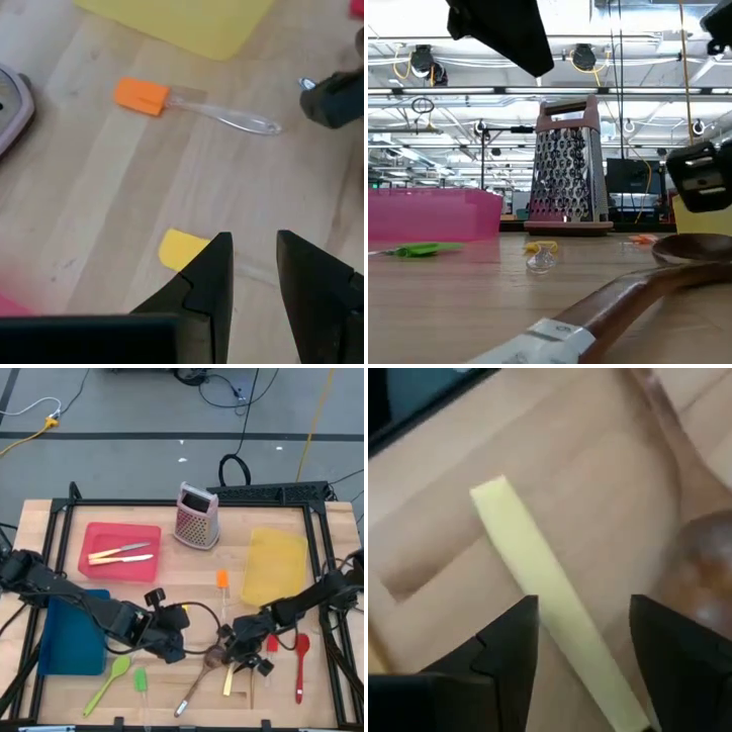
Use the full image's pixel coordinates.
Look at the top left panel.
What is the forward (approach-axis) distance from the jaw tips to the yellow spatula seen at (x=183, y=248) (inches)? about 5.3 inches
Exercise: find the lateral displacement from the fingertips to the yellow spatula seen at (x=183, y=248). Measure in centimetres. left by 4.1 centimetres
